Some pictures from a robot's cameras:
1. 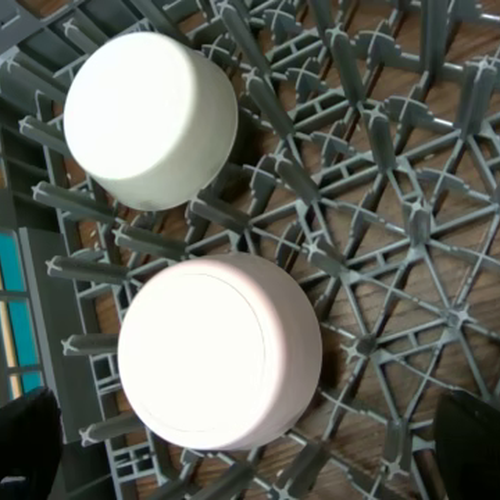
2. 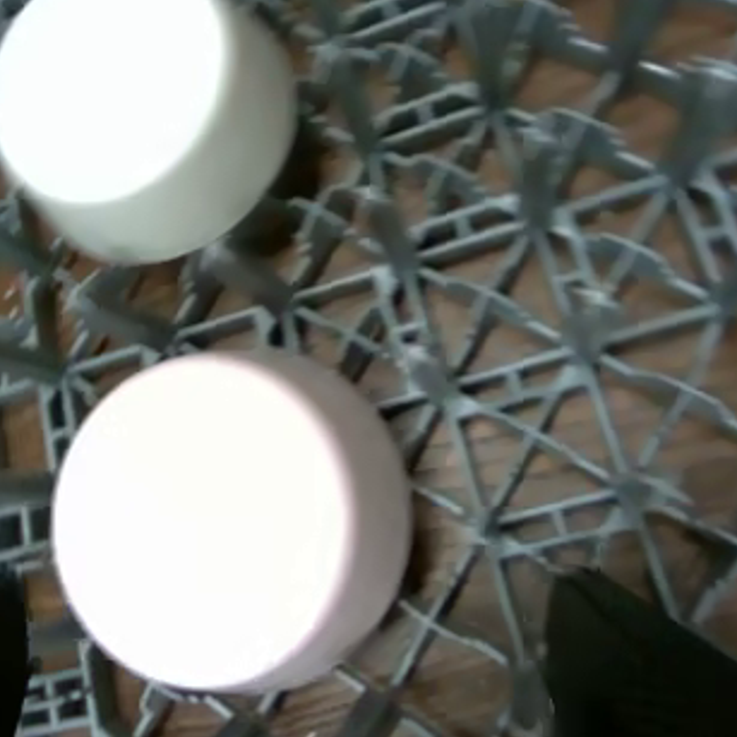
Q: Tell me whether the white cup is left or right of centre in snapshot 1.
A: left
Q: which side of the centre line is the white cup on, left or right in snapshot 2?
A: left
